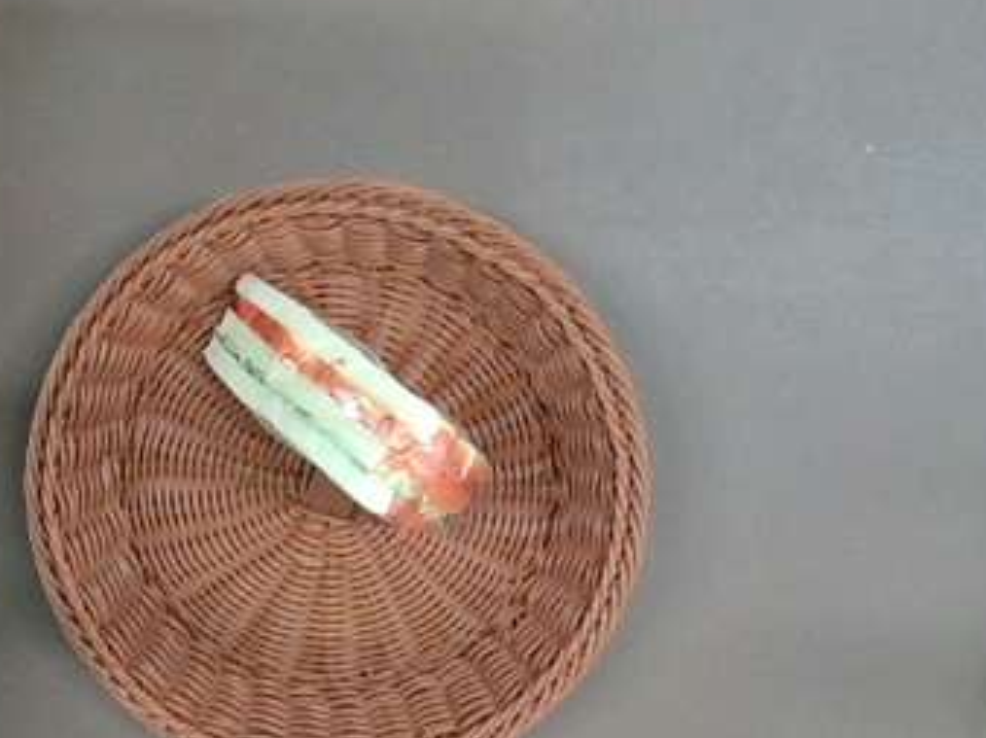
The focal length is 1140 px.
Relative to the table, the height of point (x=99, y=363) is 2 in.
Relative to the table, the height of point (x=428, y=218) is 2 in.
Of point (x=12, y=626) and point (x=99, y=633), point (x=99, y=633) is higher.
